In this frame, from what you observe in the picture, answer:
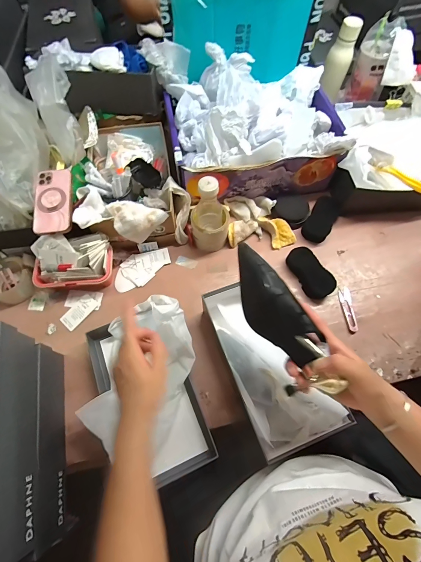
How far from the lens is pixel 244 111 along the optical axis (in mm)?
584

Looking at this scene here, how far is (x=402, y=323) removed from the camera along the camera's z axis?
59.5cm

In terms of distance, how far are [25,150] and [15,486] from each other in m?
0.547

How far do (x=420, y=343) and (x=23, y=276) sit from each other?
0.867 m

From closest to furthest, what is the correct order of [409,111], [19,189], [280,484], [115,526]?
[115,526] → [280,484] → [19,189] → [409,111]

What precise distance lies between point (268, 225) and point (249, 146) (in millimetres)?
180

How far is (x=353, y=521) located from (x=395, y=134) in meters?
0.881

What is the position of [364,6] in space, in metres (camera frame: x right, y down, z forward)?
(0.472, -0.840, 0.842)

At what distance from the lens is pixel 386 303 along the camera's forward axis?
613 millimetres

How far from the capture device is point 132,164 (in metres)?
0.696

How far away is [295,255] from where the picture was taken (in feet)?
2.078

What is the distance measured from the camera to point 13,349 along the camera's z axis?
42.6 cm

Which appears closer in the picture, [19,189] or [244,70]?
[19,189]

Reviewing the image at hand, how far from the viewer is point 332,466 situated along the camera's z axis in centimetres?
40.7

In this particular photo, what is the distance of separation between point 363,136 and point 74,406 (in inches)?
39.51

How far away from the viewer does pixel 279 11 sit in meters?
0.582

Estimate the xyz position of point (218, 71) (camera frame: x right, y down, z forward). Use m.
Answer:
(0.020, -0.486, 0.638)

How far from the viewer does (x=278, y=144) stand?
56.6 centimetres

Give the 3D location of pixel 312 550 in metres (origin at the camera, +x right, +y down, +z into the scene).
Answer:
(0.090, 0.238, 0.244)

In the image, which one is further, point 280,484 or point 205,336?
point 205,336

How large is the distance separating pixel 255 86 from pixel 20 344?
28.20 inches

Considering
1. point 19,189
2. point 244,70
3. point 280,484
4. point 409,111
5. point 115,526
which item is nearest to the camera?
point 115,526
